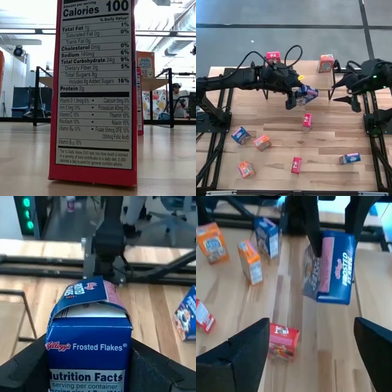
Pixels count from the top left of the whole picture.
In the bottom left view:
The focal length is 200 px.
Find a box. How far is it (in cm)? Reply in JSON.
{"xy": [87, 357], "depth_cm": 8.4}
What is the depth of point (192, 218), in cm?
226.7
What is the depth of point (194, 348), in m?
0.471
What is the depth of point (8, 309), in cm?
36.7
